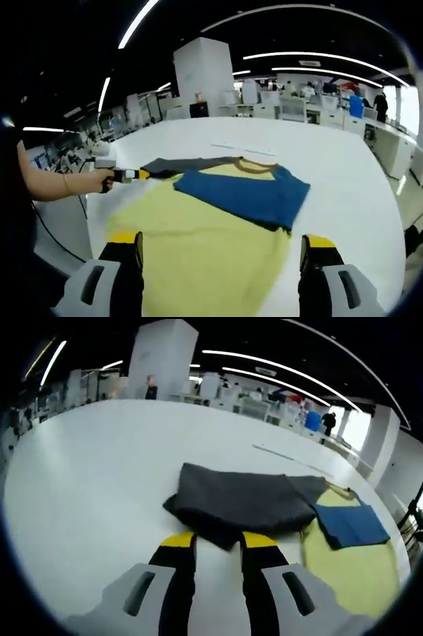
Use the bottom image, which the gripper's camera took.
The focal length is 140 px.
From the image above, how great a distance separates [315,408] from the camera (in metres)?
4.526

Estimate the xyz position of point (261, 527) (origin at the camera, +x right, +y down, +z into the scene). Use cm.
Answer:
(4.3, 5.3, 12.9)

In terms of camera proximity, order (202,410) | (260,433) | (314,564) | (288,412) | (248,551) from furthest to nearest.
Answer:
(288,412), (202,410), (260,433), (314,564), (248,551)

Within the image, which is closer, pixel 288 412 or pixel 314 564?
pixel 314 564

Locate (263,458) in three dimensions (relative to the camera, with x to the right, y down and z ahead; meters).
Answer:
(0.112, -0.037, 0.324)

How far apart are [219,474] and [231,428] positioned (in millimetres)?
345

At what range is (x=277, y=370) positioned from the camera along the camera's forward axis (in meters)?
4.340

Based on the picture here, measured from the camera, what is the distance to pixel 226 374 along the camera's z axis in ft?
16.949

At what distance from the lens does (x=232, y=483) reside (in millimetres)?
195

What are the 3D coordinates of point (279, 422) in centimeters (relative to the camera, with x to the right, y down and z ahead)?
(99.5, -84.4, 200.2)

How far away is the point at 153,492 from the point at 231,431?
1.251 ft

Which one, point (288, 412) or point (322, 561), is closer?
point (322, 561)

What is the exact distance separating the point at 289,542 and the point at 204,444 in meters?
0.264

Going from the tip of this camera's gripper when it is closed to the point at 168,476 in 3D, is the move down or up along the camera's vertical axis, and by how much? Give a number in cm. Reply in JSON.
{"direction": "up", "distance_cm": 4.7}

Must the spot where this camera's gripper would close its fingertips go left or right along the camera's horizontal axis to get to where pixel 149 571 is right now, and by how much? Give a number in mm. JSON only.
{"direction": "left", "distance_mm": 33}

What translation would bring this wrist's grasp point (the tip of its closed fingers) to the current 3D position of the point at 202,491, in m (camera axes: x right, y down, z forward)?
(-0.015, -0.030, 0.034)

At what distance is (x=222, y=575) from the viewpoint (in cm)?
9.6

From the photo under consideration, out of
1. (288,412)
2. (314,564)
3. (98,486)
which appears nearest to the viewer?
(314,564)

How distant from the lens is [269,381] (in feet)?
16.384

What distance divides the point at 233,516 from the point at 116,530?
122 millimetres

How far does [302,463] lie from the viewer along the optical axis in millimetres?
361

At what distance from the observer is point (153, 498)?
6.13 inches

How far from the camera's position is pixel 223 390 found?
205.4cm

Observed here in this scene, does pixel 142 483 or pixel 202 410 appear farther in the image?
pixel 202 410

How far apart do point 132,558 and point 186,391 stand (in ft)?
8.469

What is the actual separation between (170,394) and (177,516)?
112.68 inches

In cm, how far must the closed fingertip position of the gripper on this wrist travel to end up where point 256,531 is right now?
4.1
